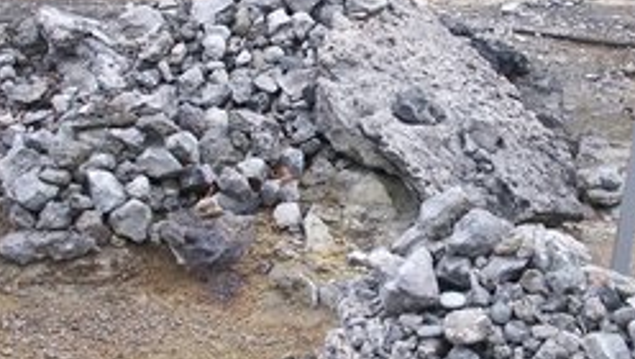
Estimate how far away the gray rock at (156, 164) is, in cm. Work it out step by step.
Opposite edges: (135, 165), (182, 165)
Physical size ≈ 20.6 cm
Size in pixels = 182 − 135 = 47 px
Focal length ≈ 1370 px
Distance from the camera = focal length × physical size / size in pixels = 1370 × 20.6 / 47 = 600.5 cm
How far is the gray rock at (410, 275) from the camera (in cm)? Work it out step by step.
Opposite edges: (419, 245), (419, 311)
Physical size ≈ 18.6 cm
Size in pixels = 311 − 245 = 66 px
Distance from the camera = focal length × physical size / size in pixels = 1370 × 18.6 / 66 = 386.1 cm
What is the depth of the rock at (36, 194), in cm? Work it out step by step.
Opposite edges: (14, 178), (48, 203)
Physical size ≈ 16.8 cm
Size in pixels = √((48 − 14)² + (203 − 178)²) = 42 px
Distance from the camera = focal length × physical size / size in pixels = 1370 × 16.8 / 42 = 548.0 cm
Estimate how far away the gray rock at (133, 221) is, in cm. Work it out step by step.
Opposite edges: (133, 198), (133, 243)
Physical size ≈ 17.4 cm
Size in pixels = 243 − 198 = 45 px
Distance from the camera = focal length × physical size / size in pixels = 1370 × 17.4 / 45 = 529.7 cm
